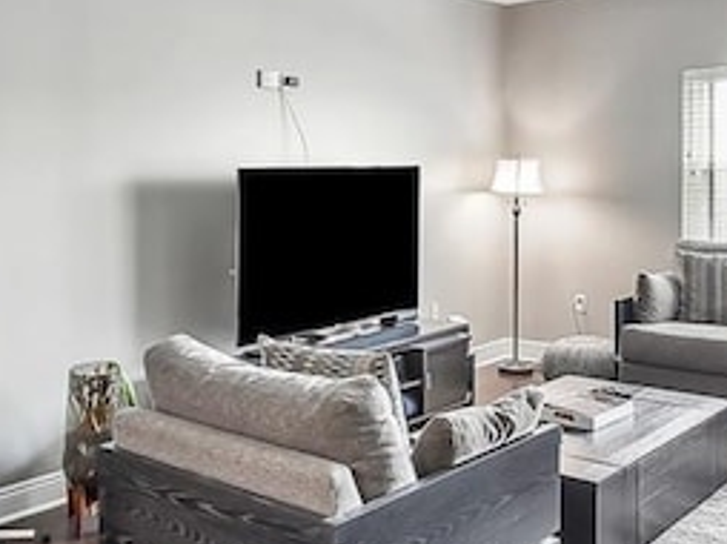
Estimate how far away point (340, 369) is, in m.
2.463
